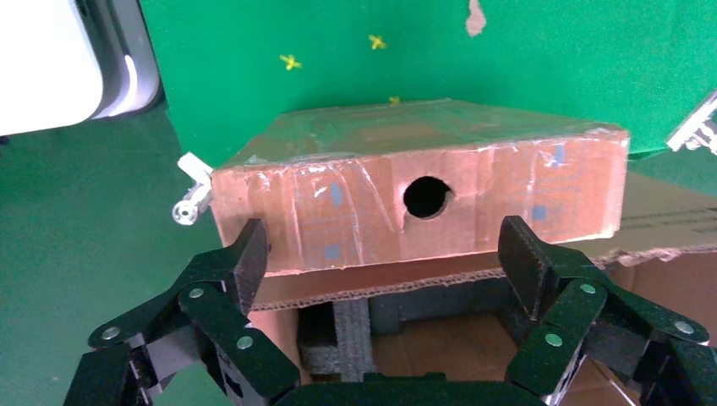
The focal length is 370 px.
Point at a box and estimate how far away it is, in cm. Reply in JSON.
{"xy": [377, 185], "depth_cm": 14.9}
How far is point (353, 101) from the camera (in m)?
0.367
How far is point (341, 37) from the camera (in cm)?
34.6
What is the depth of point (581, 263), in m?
0.114
